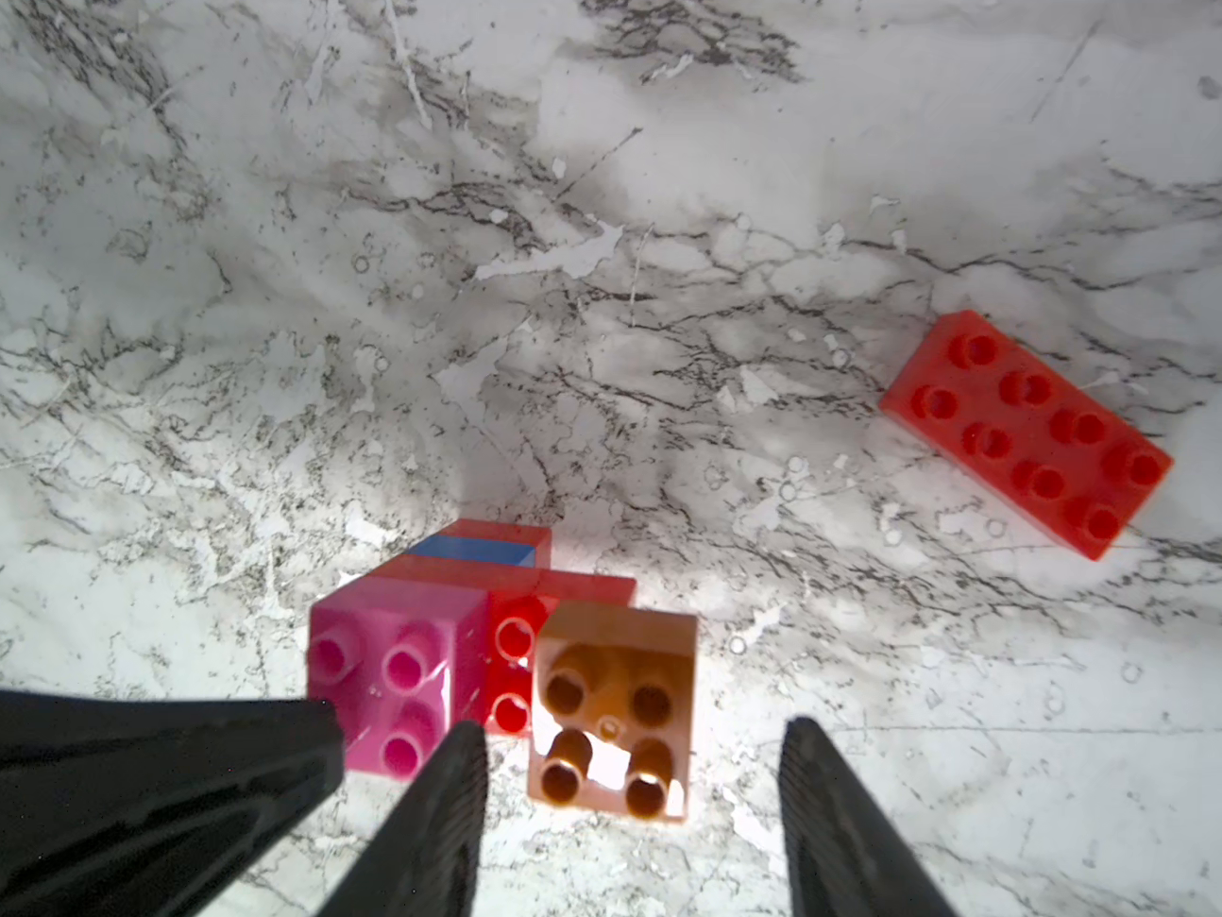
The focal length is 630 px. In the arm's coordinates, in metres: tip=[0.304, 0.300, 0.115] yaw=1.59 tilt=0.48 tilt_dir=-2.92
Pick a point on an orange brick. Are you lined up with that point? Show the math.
Orange brick: at (614, 714)
Where the gripper would land: (655, 684)
Offset right in the image: about -0.008 m
Offset up in the image: about -0.005 m
Image right, in the arm's axes = (cos(yaw), sin(yaw)) = (cos(1.59), sin(1.59)) = (-0.019, 1.000)
Image up, in the arm's axes = (-sin(yaw), cos(yaw)) = (-1.000, -0.019)
Move = offset right * image right + offset up * image up = -0.008 * (-0.019, 1.000) + (-0.005) * (-1.000, -0.019) = (0.005, -0.008) m
New position = tip + move = (0.304, 0.300) + (0.005, -0.008) = (0.309, 0.292) m
Distance to move = sqrt(0.005^2 + (-0.008)^2) = 0.009 m
Lined up (within 0.02 m)? 0.009 < 0.02, so yes
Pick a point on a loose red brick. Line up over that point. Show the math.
Loose red brick: at (1027, 431)
Where the gripper would land: (655, 684)
Offset right in the image: about 0.094 m
Offset up in the image: about 0.045 m
Image right, in the arm's axes = (cos(yaw), sin(yaw)) = (cos(1.59), sin(1.59)) = (-0.019, 1.000)
Image up, in the arm's axes = (-sin(yaw), cos(yaw)) = (-1.000, -0.019)
Move = offset right * image right + offset up * image up = 0.094 * (-0.019, 1.000) + 0.045 * (-1.000, -0.019) = (-0.047, 0.093) m
New position = tip + move = (0.304, 0.300) + (-0.047, 0.093) = (0.257, 0.393) m
Distance to move = sqrt((-0.047)^2 + 0.093^2) = 0.104 m
Lined up to begin with (within 0.02 m)? 0.104 >= 0.02, so no
